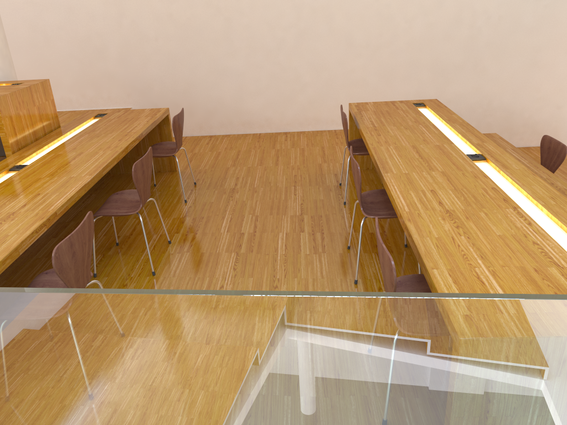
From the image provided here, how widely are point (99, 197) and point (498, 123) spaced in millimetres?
4458

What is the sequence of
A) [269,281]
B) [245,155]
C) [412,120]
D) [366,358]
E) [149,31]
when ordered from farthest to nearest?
1. [149,31]
2. [245,155]
3. [412,120]
4. [269,281]
5. [366,358]

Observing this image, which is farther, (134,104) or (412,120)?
(134,104)

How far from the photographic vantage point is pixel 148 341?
143 centimetres

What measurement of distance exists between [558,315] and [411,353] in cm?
38

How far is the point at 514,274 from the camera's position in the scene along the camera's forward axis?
1.66 metres

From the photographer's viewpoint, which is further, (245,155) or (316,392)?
(245,155)

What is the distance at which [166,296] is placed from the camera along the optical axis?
4.44 ft

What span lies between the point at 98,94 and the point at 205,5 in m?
1.62

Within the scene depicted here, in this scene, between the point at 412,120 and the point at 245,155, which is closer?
the point at 412,120

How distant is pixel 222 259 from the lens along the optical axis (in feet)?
10.1

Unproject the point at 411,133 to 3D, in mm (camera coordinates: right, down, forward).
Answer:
(863, -535, 3307)

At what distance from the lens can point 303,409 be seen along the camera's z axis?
1.48 m

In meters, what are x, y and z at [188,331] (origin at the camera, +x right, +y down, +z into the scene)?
(-0.27, 0.34, 1.40)

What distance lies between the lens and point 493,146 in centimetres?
294

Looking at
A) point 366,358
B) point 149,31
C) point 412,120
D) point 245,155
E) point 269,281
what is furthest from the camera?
point 149,31

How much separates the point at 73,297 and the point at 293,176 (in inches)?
124

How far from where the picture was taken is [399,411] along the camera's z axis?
1.44m

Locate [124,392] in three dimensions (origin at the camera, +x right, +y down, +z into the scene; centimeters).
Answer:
(-49, 56, 152)

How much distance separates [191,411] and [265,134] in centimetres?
454

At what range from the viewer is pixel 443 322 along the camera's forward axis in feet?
4.26

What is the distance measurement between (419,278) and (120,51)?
4.70 meters

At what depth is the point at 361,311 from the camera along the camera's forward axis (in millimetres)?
1311
